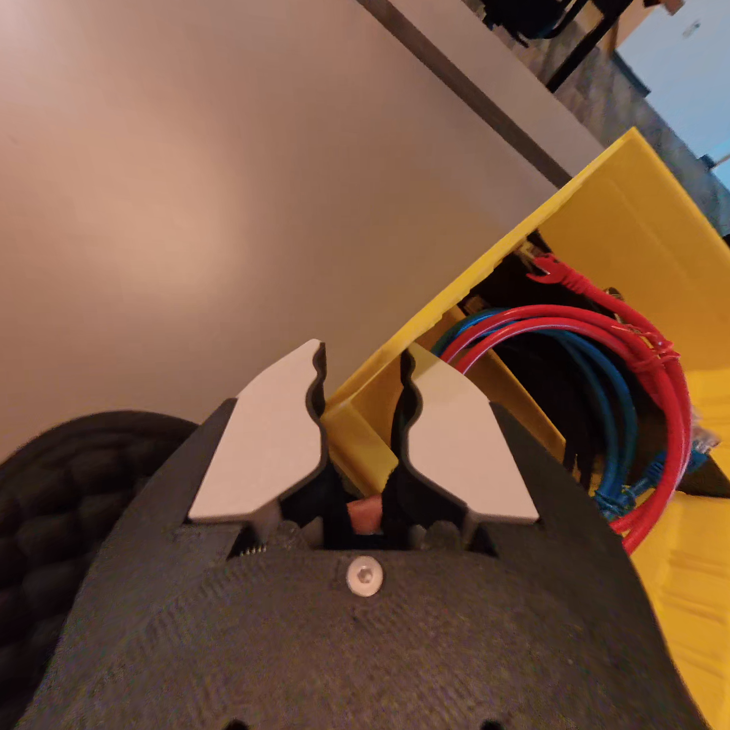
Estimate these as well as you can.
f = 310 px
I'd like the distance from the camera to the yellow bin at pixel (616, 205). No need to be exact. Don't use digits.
Twenty-four centimetres
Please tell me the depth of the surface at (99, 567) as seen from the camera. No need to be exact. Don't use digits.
Five centimetres
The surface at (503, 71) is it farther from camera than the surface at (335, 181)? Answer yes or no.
Yes
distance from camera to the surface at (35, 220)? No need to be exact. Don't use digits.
Fourteen centimetres
